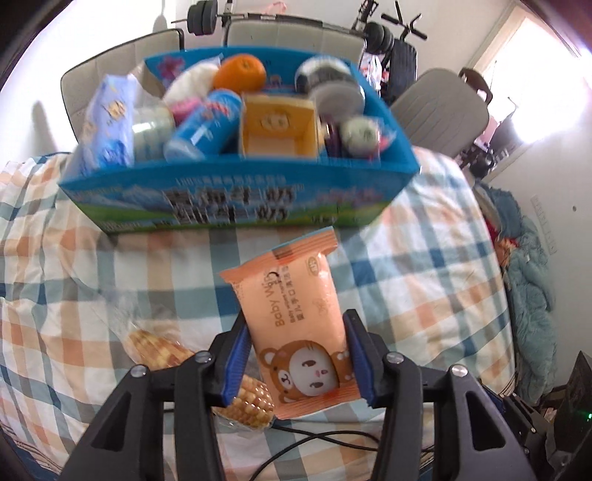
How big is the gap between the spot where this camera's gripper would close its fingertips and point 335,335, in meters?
0.03

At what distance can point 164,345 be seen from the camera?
16.2cm

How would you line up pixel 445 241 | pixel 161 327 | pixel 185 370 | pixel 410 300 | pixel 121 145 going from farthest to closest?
pixel 445 241, pixel 410 300, pixel 161 327, pixel 121 145, pixel 185 370

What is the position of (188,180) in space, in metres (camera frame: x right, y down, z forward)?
(-0.087, -0.059, 0.162)

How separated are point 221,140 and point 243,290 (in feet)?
0.51

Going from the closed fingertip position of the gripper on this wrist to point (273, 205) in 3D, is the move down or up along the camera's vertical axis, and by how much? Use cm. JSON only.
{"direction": "up", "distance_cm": 8.1}

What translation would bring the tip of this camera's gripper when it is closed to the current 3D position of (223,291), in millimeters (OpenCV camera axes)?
(-73, 4, 86)

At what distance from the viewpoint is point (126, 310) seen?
0.19m

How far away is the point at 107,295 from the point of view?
0.602 ft

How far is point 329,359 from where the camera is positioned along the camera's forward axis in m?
0.10

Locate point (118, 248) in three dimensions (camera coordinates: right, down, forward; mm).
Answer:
(-207, -5, 204)

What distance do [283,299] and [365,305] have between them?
0.523ft

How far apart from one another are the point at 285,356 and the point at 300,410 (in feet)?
0.11

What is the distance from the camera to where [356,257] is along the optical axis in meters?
0.26

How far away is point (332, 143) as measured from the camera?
0.706 feet

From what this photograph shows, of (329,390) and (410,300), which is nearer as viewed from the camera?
(329,390)

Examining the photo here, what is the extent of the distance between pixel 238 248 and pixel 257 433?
198mm

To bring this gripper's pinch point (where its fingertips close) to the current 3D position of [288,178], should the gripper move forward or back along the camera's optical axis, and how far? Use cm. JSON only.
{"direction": "forward", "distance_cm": 4.7}

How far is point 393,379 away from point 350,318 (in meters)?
0.04

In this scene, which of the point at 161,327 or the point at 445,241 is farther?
the point at 445,241

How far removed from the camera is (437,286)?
266 mm

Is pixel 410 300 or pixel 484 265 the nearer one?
pixel 410 300

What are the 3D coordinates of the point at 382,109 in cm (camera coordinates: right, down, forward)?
(9.9, -16.6, 21.1)

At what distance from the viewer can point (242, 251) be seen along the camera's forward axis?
0.770 ft

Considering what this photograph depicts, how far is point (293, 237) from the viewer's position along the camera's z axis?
252mm

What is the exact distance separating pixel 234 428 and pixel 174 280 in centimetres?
16.5

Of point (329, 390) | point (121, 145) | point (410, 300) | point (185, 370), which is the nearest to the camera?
point (185, 370)
